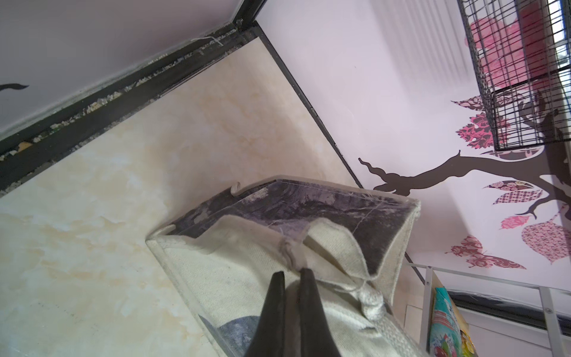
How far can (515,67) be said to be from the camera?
0.33 m

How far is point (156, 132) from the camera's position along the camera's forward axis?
0.30 meters

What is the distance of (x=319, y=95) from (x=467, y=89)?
1.000ft

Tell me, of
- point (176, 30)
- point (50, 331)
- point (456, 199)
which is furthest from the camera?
point (456, 199)

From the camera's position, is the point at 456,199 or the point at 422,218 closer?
the point at 456,199

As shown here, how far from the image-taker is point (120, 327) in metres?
0.24

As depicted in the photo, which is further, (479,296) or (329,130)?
(479,296)

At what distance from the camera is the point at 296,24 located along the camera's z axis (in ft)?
1.46

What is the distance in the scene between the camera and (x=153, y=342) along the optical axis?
0.26 metres

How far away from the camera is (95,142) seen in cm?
25.6

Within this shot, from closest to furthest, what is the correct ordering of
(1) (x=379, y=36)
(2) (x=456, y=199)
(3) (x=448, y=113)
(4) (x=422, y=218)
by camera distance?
(1) (x=379, y=36) < (3) (x=448, y=113) < (2) (x=456, y=199) < (4) (x=422, y=218)

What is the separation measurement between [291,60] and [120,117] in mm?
381

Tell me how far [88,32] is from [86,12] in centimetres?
3.0

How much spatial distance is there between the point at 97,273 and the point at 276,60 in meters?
0.49

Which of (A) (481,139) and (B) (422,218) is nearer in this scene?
(A) (481,139)

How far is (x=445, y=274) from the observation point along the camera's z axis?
79.4cm

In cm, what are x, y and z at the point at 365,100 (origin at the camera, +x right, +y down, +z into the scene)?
(18.7, -15.8, 48.8)

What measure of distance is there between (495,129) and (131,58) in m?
0.55

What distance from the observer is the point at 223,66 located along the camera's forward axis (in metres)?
0.39

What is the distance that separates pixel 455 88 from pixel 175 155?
1.713 ft

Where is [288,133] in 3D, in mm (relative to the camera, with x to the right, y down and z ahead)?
(1, -81, 473)

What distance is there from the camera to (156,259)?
0.28m

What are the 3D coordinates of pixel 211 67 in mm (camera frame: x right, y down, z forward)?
(-145, -181, 376)
